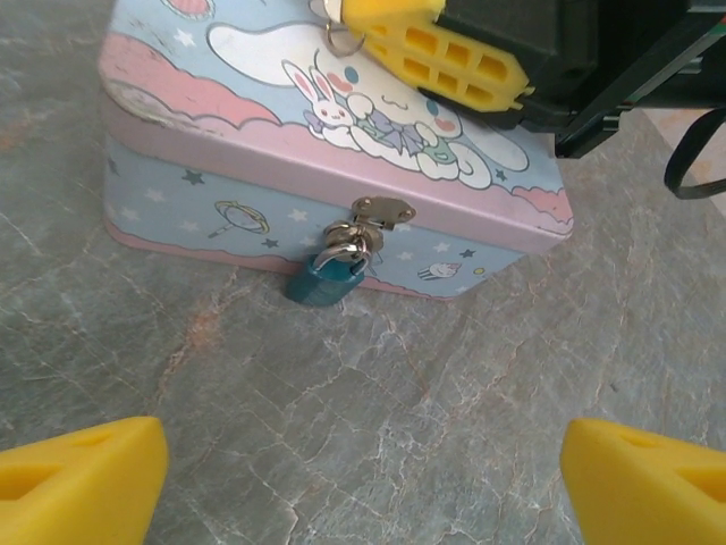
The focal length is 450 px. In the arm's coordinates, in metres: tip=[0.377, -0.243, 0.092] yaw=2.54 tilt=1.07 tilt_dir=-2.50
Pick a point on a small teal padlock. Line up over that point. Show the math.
Small teal padlock: at (326, 278)
Going straight down, the gripper lands at: (252, 476)
Gap right in the image: about 0.012 m
Gap up in the image: about 0.067 m
Image right, in the arm's axes = (cos(yaw), sin(yaw)) = (cos(2.54), sin(2.54)) = (-0.824, 0.566)
Image up, in the arm's axes = (-sin(yaw), cos(yaw)) = (-0.566, -0.824)
Move = gap right * image right + gap up * image up = 0.012 * (-0.824, 0.566) + 0.067 * (-0.566, -0.824) = (-0.048, -0.048) m
Goal = tip + move = (0.377, -0.243) + (-0.048, -0.048) = (0.329, -0.291) m
Length of the move = sqrt((-0.048)^2 + (-0.048)^2) = 0.068 m
Lined up to begin with (within 0.02 m)? 0.068 >= 0.02, so no
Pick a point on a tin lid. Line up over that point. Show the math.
Tin lid: at (220, 87)
Going straight down, the gripper lands at: (252, 476)
Gap right in the image: about -0.043 m
Gap up in the image: about 0.088 m
Image right, in the arm's axes = (cos(yaw), sin(yaw)) = (cos(2.54), sin(2.54)) = (-0.824, 0.566)
Image up, in the arm's axes = (-sin(yaw), cos(yaw)) = (-0.566, -0.824)
Move = gap right * image right + gap up * image up = -0.043 * (-0.824, 0.566) + 0.088 * (-0.566, -0.824) = (-0.014, -0.097) m
Goal = tip + move = (0.377, -0.243) + (-0.014, -0.097) = (0.363, -0.340) m
Length of the move = sqrt((-0.014)^2 + (-0.097)^2) = 0.098 m
Lined up to begin with (within 0.02 m)? 0.098 >= 0.02, so no
